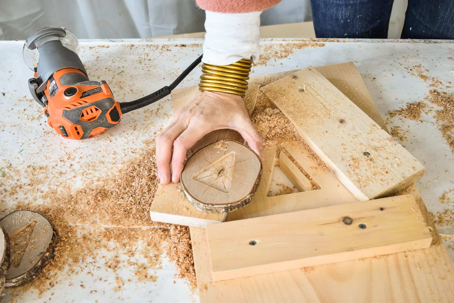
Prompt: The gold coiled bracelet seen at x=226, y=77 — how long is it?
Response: ~7.2 cm.

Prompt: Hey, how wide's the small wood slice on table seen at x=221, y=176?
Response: ~10.9 cm.

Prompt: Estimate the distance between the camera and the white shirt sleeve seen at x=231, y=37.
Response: ~68.3 cm.

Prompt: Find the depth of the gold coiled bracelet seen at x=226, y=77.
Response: ~72.9 cm.

